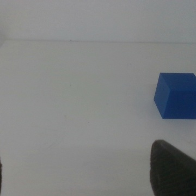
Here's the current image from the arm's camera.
Input: Measure the sideways offset of the blue cube near column 179, row 95 from the jaws.
Output: Right by 5.7 inches
Input: How far to go forward till I'm level with the blue cube near column 179, row 95?
Output: 8.4 inches
